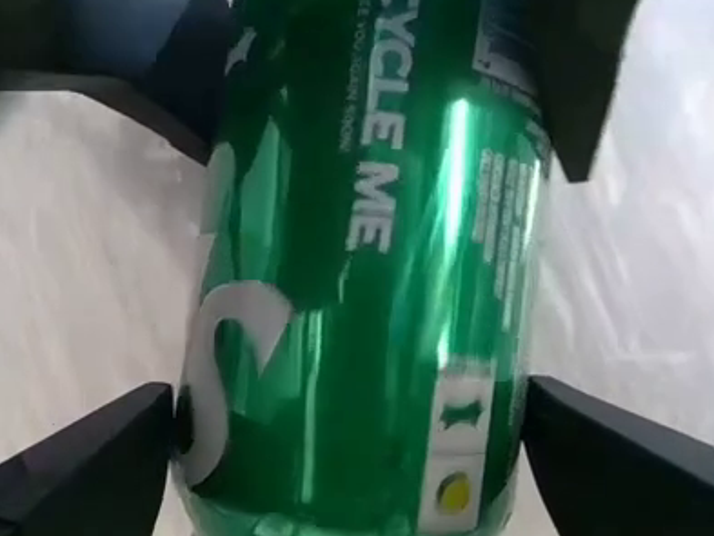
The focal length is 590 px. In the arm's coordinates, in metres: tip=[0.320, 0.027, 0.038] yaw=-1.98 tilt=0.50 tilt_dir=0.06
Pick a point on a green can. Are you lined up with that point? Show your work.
Green can: at (349, 400)
Going straight down, the gripper lands at: (353, 403)
Gap right in the image ≈ 0.004 m
Gap up in the image ≈ 0.003 m
Image right, in the arm's axes = (cos(yaw), sin(yaw)) = (cos(-1.98), sin(-1.98)) = (-0.398, -0.917)
Image up, in the arm's axes = (-sin(yaw), cos(yaw)) = (0.917, -0.398)
Move = gap right · image right + gap up · image up = 0.004 · (-0.398, -0.917) + 0.003 · (0.917, -0.398) = (0.001, -0.005) m
New position = tip + move = (0.320, 0.027) + (0.001, -0.005) = (0.321, 0.022) m
Length of the move = √(0.001² + (-0.005)²) = 0.005 m
Lined up (within 0.02 m)? 0.005 < 0.02, so yes
